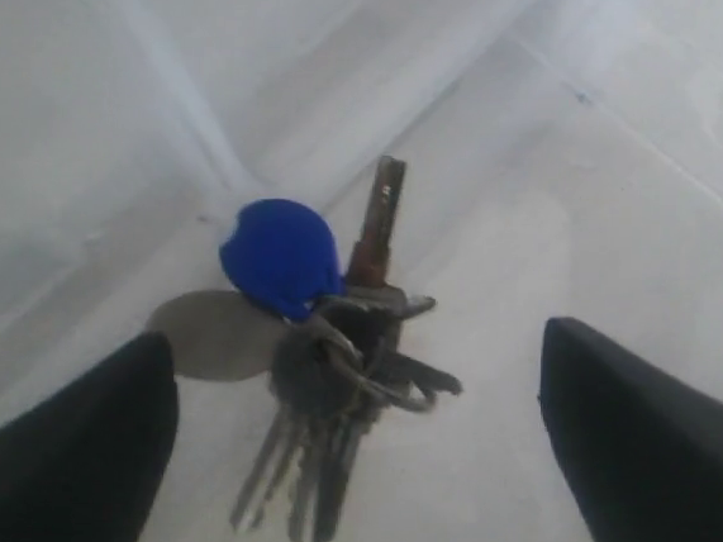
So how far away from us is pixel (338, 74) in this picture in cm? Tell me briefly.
Around 30.6 centimeters.
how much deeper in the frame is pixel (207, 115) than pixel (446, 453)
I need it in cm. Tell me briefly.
Approximately 5.8 centimeters.
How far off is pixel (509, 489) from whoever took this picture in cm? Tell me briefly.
Approximately 23.8 centimeters.
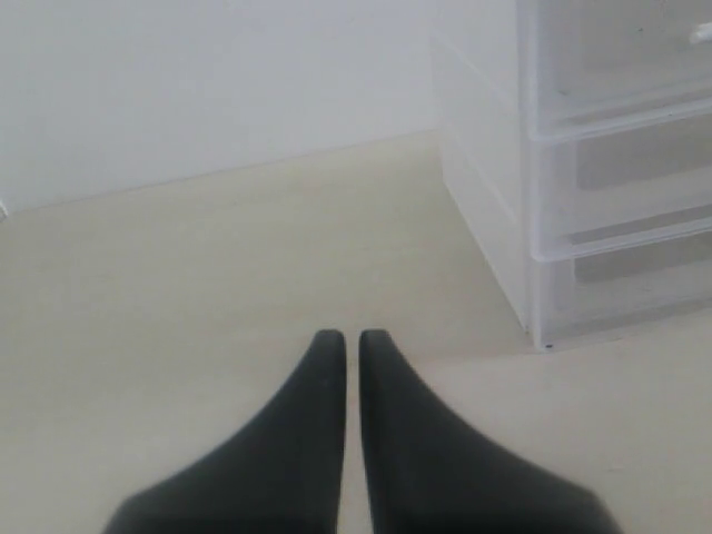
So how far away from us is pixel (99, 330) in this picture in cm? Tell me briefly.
Around 42.9 centimeters.
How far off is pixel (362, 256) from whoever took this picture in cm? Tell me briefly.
Approximately 45.6 centimeters.
